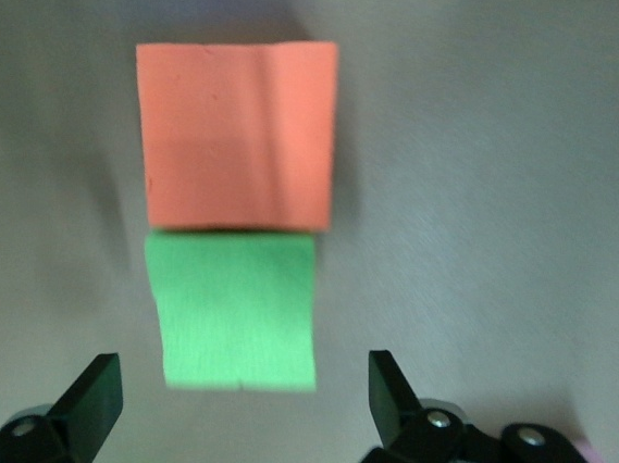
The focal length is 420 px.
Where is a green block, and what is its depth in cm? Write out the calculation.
Location: (236, 305)
Endpoints: (157, 310), (312, 310)
Apparent span = 312 - 157 = 155 px
True span ~ 5.7 cm
Distance = focal length * true span / apparent span = 420 * 5.7 / 155 = 15.4 cm
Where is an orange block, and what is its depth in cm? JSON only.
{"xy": [238, 136], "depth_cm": 13.4}
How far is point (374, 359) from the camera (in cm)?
14.0
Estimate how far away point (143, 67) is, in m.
0.130
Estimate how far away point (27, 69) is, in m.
0.195
